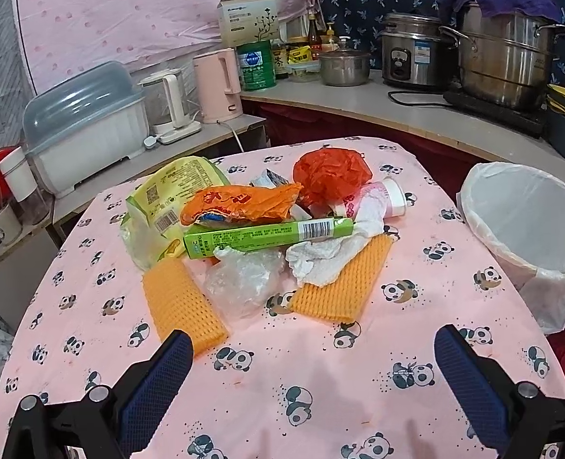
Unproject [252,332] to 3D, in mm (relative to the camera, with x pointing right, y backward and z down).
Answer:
(-30, -269, 97)

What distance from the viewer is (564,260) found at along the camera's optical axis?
1.093 feet

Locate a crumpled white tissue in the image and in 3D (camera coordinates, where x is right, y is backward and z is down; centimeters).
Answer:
(334, 253), at (5.3, -29.7, 2.4)

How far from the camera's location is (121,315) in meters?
0.308

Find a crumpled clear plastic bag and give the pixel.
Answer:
(245, 281)

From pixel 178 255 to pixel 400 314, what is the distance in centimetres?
27.3

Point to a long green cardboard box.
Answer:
(269, 236)

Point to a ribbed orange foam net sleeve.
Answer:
(182, 303)

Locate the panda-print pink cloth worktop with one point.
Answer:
[310,412]

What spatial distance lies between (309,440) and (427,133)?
0.566 metres

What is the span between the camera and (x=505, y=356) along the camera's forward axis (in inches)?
7.37

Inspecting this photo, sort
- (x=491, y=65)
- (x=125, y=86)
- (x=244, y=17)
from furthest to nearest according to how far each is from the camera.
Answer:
1. (x=244, y=17)
2. (x=125, y=86)
3. (x=491, y=65)

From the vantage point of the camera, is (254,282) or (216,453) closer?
(216,453)

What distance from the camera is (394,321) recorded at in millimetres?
249

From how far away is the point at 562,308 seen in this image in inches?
9.64

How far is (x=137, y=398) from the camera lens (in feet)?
0.222

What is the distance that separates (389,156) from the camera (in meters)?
0.495

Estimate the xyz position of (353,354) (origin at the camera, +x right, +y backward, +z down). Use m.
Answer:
(0.059, -0.233, 0.107)

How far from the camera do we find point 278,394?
0.694 feet

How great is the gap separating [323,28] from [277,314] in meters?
1.299

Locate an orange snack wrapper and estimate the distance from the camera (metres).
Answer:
(238,207), 0.289 metres

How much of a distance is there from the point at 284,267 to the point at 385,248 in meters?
0.112

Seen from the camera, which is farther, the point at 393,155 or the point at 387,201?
the point at 393,155
